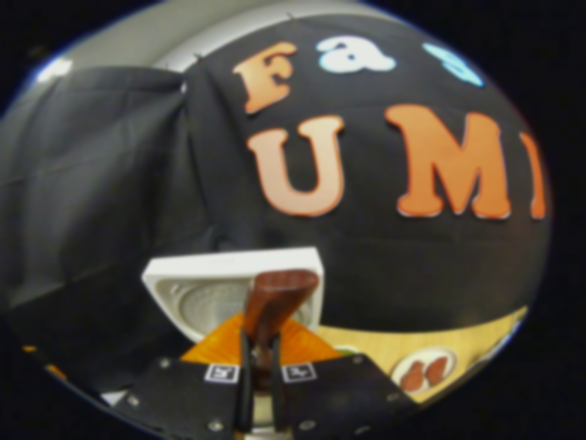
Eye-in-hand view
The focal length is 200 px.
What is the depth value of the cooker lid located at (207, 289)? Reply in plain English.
Depth: 0.210 metres.
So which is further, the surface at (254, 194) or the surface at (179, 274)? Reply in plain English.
The surface at (254, 194) is more distant.
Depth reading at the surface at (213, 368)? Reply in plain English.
0.056 metres.
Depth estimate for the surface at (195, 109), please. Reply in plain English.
Approximately 0.651 metres.
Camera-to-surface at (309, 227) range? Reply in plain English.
Estimated at 0.580 metres.
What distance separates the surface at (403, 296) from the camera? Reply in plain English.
Roughly 0.478 metres from the viewpoint.
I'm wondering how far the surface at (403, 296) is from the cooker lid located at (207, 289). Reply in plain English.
It comes to 0.542 metres.
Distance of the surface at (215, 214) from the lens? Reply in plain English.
Approximately 0.781 metres.
